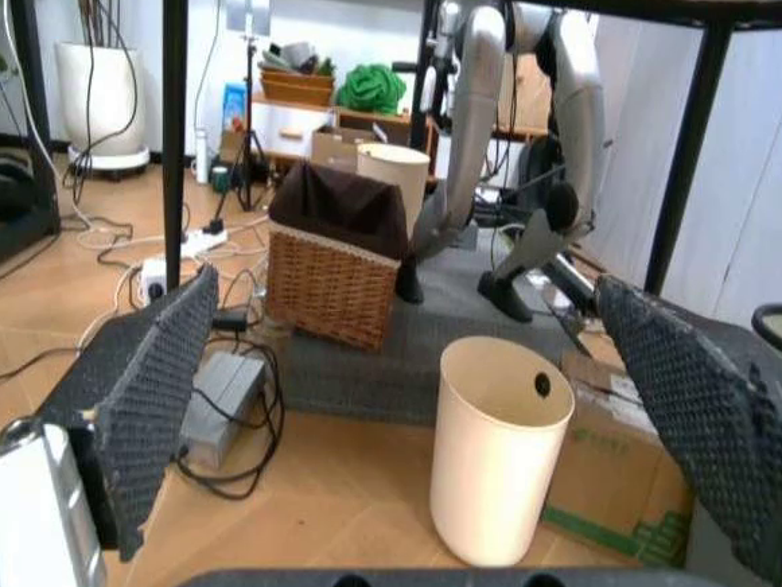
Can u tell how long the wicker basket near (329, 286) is 28.8 cm
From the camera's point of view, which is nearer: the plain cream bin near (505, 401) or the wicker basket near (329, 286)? The plain cream bin
